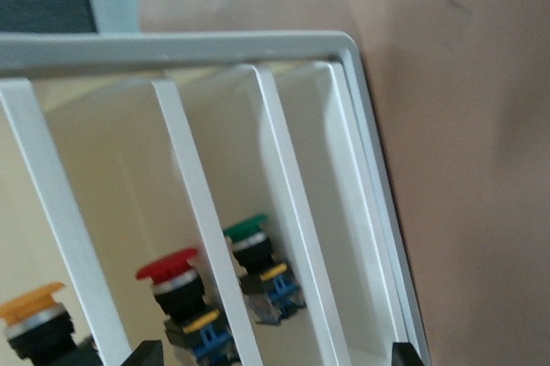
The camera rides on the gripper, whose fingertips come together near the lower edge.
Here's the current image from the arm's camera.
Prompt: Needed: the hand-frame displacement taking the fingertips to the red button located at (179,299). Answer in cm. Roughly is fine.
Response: left: 6 centimeters, up: 1 centimeter, forward: 7 centimeters

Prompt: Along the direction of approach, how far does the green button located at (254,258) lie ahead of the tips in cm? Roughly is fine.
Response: approx. 12 centimeters

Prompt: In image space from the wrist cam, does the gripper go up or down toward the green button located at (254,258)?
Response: up

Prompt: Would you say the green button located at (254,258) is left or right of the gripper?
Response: left

